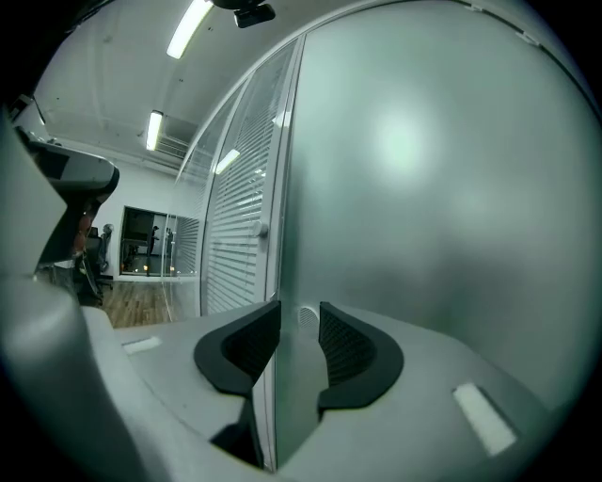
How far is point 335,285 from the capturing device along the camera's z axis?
0.185m

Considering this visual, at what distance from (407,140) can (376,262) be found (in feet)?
0.537

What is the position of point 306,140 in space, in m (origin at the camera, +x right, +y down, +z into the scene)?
(0.010, -0.185, 0.242)

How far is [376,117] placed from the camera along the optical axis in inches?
6.35

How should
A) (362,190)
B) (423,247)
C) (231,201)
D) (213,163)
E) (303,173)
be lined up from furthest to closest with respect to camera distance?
(213,163), (231,201), (303,173), (362,190), (423,247)

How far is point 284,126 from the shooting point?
274 mm

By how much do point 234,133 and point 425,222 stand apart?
2.226 feet

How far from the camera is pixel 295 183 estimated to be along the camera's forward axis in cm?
24.7

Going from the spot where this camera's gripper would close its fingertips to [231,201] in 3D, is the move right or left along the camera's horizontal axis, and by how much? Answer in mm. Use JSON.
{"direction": "left", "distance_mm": 197}

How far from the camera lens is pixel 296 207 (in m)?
0.240

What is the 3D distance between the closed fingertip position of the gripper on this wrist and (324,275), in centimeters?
10.0

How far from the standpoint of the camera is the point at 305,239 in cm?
22.4

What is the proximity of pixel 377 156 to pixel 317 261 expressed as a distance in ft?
0.558

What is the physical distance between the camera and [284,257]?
24.7 centimetres

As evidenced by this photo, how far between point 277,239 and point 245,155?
0.302 m

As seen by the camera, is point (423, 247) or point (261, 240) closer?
point (423, 247)

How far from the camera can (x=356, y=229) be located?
0.575 ft

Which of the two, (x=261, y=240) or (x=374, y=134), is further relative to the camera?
(x=261, y=240)

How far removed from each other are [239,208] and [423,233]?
1.252 ft

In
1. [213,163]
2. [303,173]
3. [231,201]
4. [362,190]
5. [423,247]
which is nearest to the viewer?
[423,247]

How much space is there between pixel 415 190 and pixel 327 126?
18.6 centimetres

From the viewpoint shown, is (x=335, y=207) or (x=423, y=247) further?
(x=335, y=207)

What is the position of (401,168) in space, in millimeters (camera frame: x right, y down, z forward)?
(123, -85, 143)

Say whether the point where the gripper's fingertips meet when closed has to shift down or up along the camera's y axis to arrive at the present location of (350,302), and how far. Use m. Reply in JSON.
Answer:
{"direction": "down", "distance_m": 0.033}

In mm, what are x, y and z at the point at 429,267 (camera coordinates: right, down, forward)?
(137, 33, 119)

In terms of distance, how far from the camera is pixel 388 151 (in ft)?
0.501

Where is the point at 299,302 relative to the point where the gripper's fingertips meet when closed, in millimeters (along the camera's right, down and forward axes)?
(4, 54, 111)
